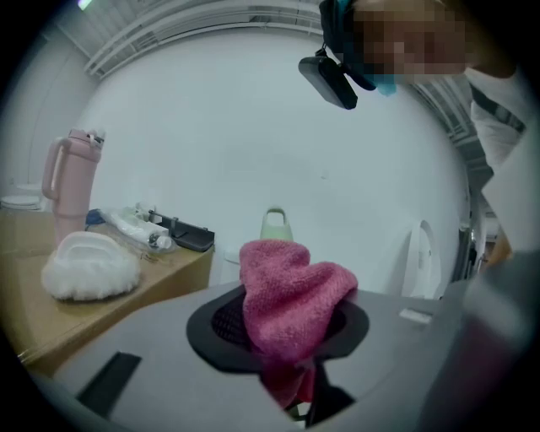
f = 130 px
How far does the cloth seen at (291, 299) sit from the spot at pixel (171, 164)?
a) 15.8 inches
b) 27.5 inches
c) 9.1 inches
b
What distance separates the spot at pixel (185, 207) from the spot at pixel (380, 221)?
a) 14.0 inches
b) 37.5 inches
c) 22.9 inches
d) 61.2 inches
b
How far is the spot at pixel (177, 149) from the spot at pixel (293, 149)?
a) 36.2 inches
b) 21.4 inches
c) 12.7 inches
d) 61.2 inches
b
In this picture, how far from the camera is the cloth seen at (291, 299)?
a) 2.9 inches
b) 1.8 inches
a
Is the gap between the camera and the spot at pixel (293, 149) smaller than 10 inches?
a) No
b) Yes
a
